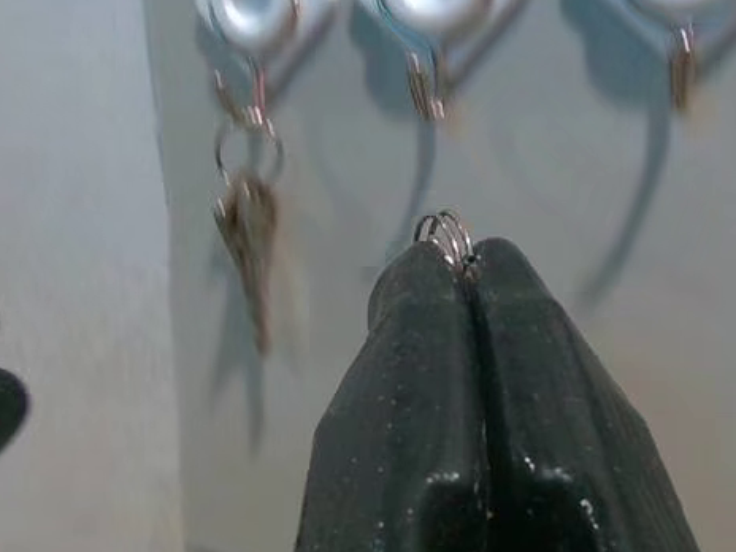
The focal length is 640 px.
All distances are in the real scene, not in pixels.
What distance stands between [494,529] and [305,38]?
180 mm

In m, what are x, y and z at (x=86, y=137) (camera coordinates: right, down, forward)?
(-0.123, -0.061, 0.285)

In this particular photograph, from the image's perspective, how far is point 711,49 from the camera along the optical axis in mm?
147

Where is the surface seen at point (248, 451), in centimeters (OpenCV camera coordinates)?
(-4.8, 7.0, 26.6)

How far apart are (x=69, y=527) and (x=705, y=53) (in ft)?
1.19

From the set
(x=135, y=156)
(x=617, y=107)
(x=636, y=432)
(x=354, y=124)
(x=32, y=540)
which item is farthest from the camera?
(x=32, y=540)

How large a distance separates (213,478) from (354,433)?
23.9 centimetres

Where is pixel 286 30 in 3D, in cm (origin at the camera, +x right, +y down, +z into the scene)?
(-2.6, -7.9, 20.3)

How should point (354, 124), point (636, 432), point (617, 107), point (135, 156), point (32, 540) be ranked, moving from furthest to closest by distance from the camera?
1. point (32, 540)
2. point (135, 156)
3. point (354, 124)
4. point (617, 107)
5. point (636, 432)

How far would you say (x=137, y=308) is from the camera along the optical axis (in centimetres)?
28.9

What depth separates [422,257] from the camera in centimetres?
8.9

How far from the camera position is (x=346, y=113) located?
0.21 metres

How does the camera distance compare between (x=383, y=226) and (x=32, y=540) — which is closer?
(x=383, y=226)

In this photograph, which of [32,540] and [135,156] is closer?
[135,156]

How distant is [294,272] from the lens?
0.23 metres

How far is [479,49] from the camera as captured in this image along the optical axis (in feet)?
0.59

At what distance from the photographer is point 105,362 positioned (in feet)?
1.02

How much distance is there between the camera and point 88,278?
0.999 feet

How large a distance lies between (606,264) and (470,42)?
0.07 meters

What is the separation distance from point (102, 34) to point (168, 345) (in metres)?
0.13

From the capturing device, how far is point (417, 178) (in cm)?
19.7

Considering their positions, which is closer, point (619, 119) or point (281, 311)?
point (619, 119)

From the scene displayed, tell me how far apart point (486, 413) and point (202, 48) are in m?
0.21
